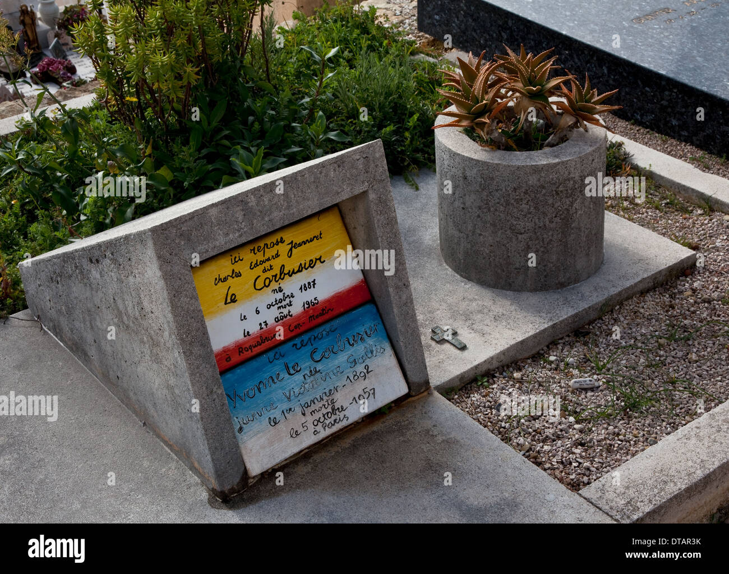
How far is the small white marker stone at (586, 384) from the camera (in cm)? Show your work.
Edges: (569, 385), (599, 383)
Actual size: about 13.7 cm
Apparent size = sqrt((599 - 569)^2 + (385 - 383)^2) = 30 px
Focal length: about 800 px
Distance from the camera = focal length * actual size / apparent size = 800 * 13.7 / 30 = 365.3 cm
